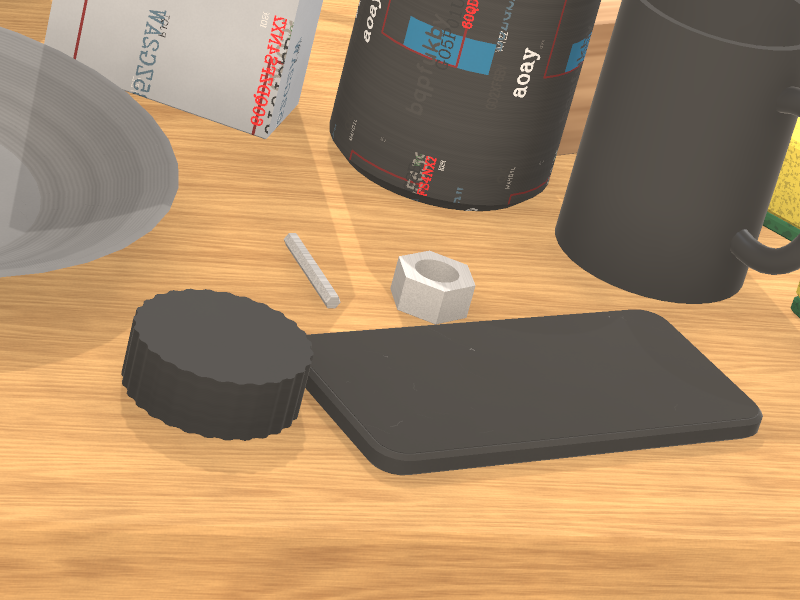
In camera coordinates, the surface at x=185, y=48 has a depth of 1.130 m.
The distance separating the nut located at x=432, y=287 and the surface at x=185, y=48 is roughly 0.164 m.
When the cap located at x=216, y=364 and the surface at x=74, y=25 are compared by camera distance, the farther is the surface at x=74, y=25.
The actual distance between the phone located at x=523, y=390 and the surface at x=4, y=58 is close to 0.249 m.
The camera is separated from the surface at x=4, y=58 by 1.101 m.
